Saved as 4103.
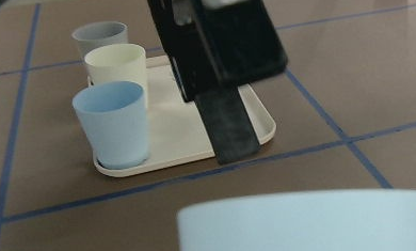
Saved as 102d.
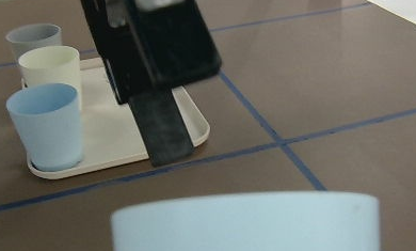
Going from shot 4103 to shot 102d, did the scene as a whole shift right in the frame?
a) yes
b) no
b
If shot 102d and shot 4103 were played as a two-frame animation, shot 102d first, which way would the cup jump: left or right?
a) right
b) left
a
